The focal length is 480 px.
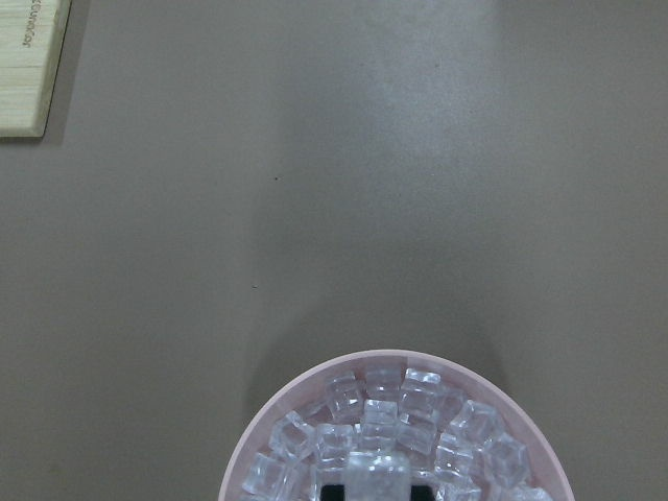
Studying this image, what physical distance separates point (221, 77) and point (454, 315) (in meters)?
0.300

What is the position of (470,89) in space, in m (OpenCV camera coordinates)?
(0.117, -0.139, 0.420)

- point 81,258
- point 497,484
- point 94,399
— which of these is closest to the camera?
point 497,484

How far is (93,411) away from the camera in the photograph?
39.5 centimetres

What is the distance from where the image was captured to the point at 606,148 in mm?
396

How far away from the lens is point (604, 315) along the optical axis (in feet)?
1.210

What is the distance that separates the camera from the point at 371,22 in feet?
1.462

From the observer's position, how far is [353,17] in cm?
44.9

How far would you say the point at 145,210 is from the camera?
1.407 feet

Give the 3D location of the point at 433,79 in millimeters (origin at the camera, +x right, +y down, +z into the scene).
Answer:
(87, -149, 426)

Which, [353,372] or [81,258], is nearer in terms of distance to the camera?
[353,372]

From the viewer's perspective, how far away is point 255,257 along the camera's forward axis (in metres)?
0.409

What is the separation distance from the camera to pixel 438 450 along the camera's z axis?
306 mm

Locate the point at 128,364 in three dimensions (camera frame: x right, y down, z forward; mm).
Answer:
(-171, 96, 401)

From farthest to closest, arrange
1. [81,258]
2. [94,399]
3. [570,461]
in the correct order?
1. [81,258]
2. [94,399]
3. [570,461]

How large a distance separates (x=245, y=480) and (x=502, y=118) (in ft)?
1.122

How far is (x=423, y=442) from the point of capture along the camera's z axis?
0.307 m

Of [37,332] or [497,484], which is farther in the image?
[37,332]

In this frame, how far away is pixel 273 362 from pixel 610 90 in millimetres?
361

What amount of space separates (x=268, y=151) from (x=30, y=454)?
0.320 meters

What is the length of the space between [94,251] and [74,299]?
4.4cm

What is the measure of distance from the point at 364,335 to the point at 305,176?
14.5 cm
